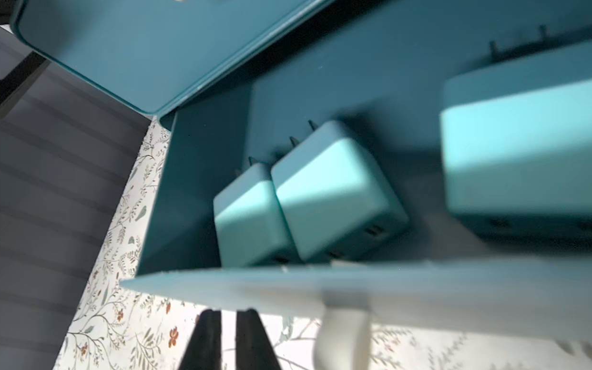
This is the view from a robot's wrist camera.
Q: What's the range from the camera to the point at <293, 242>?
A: It's roughly 126 mm from the lens.
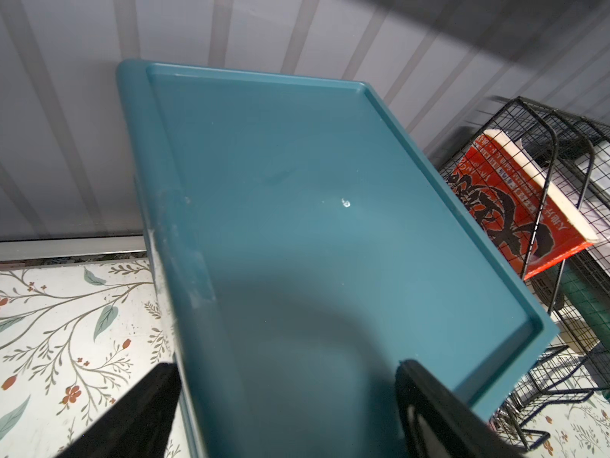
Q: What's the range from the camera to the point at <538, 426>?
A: It's roughly 402 mm from the lens.
